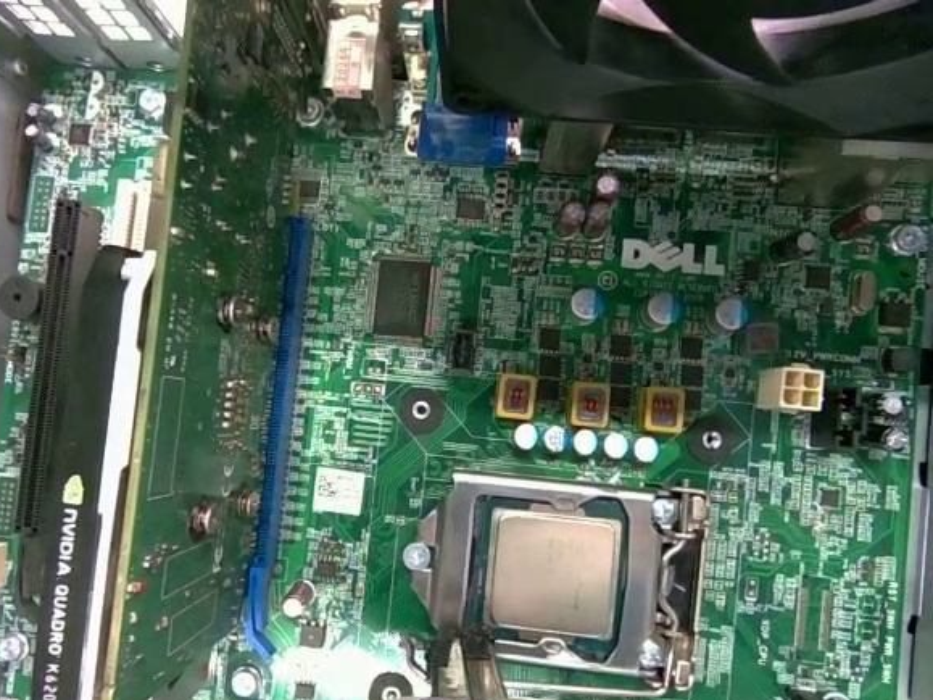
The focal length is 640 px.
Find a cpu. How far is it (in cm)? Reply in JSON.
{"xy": [555, 573], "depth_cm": 16.0}
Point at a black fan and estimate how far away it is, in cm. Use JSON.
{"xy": [675, 50], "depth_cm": 10.9}
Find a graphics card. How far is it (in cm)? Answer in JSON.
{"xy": [81, 518], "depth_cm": 10.2}
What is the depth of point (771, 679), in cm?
15.9
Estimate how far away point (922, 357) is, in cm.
16.9
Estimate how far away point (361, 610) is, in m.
0.168
